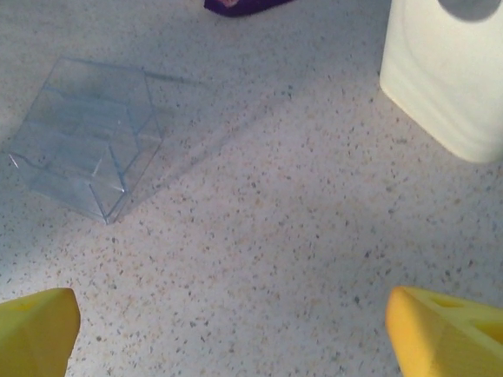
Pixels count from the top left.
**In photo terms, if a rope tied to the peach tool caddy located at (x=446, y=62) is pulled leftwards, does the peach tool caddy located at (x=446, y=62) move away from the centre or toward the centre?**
toward the centre

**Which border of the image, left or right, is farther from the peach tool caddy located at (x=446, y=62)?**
left

